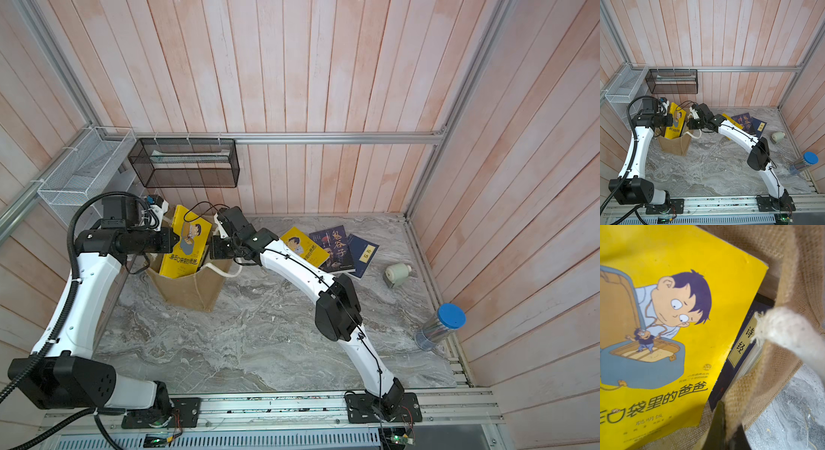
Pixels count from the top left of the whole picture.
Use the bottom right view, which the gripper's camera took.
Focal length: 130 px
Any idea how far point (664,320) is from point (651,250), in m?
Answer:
0.038 m.
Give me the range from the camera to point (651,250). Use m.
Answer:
0.070 m.
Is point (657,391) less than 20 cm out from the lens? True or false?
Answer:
True.
